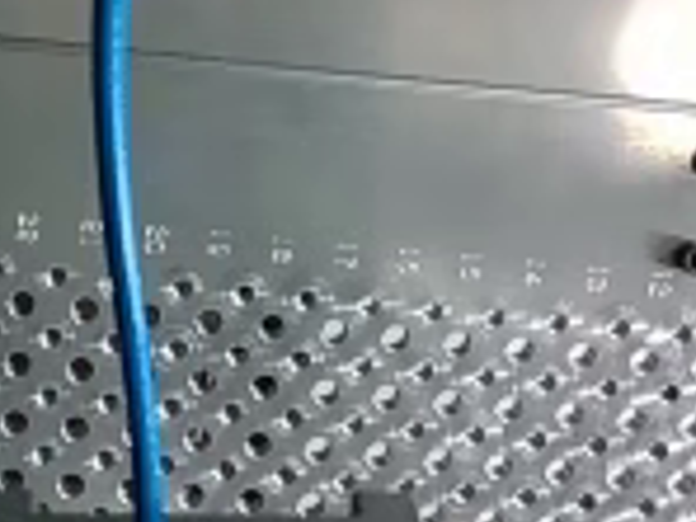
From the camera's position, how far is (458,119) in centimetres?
44.3

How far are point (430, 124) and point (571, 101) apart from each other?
4.3 cm

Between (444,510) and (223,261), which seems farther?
(444,510)

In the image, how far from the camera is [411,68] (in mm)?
437

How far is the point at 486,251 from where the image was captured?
0.453 meters

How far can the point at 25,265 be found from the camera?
1.429ft

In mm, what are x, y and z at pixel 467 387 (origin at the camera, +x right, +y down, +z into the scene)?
(39, 41, 463)

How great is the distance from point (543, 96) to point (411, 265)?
64 millimetres

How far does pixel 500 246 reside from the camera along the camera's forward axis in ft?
1.488

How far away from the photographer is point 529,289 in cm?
45.8

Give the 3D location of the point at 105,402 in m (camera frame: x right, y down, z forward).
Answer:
(-0.078, 0.046, 0.452)

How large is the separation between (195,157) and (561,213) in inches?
4.54

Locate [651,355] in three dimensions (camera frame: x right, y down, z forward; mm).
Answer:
(96, 31, 469)

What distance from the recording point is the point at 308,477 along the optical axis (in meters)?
0.464

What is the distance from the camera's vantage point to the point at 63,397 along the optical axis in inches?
17.58

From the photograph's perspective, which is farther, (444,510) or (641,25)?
(444,510)

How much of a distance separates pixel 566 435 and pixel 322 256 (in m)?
0.101

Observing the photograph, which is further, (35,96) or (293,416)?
(293,416)

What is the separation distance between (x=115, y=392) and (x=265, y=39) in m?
0.120

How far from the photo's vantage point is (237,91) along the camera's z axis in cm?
43.2

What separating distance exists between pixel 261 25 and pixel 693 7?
0.128 meters
